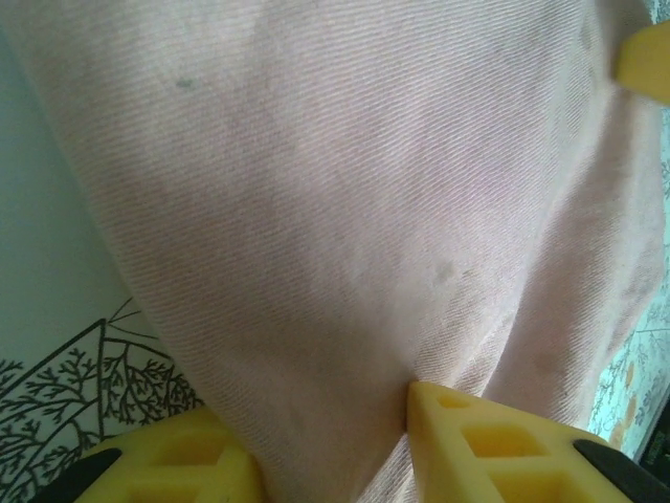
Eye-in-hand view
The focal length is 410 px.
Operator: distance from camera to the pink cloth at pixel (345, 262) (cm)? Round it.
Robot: ~9 centimetres
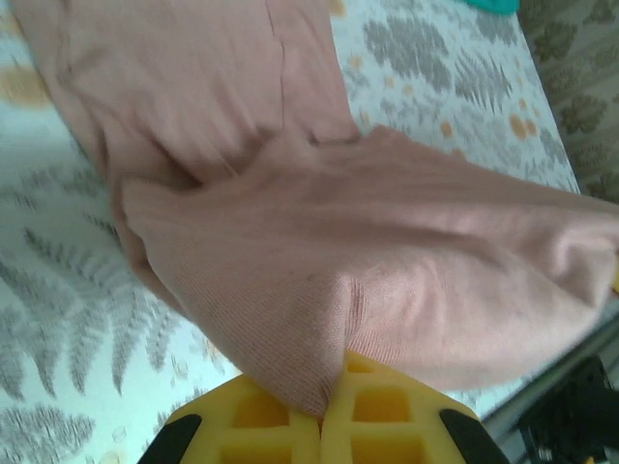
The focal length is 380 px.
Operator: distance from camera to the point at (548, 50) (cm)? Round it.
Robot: ~66 centimetres
